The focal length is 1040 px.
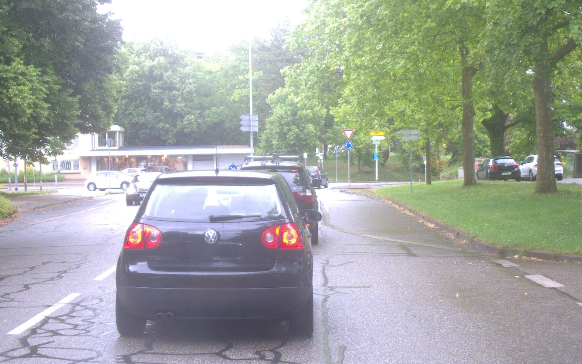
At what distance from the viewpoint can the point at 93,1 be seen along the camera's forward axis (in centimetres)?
2278

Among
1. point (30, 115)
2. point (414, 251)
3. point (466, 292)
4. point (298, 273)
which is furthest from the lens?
point (30, 115)

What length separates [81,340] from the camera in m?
8.97

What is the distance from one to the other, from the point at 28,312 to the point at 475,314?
15.2ft

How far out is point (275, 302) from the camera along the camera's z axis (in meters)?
8.42

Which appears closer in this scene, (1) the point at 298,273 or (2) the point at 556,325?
(1) the point at 298,273

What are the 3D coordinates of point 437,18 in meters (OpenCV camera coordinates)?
(5.17, -5.53, 36.11)

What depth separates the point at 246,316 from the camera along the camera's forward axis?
27.6 ft

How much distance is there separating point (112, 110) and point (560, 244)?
43068mm

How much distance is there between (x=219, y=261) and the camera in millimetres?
8450

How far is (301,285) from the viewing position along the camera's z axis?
8533 mm

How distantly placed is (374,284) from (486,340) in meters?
4.29

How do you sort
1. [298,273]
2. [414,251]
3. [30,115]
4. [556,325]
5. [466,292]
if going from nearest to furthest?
1. [298,273]
2. [556,325]
3. [466,292]
4. [414,251]
5. [30,115]

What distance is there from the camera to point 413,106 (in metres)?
53.8

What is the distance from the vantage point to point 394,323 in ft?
33.5

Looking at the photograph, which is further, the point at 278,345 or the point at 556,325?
the point at 556,325

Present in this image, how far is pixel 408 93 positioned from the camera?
49445 mm

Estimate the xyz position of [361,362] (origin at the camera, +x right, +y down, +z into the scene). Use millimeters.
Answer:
(561, 1422, 8074)

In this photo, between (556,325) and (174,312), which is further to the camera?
(556,325)

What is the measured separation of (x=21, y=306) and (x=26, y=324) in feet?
4.24

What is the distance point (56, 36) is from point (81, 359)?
1892 centimetres

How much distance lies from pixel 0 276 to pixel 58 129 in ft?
130

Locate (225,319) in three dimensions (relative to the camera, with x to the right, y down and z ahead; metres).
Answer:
(-0.51, 1.14, 8.43)
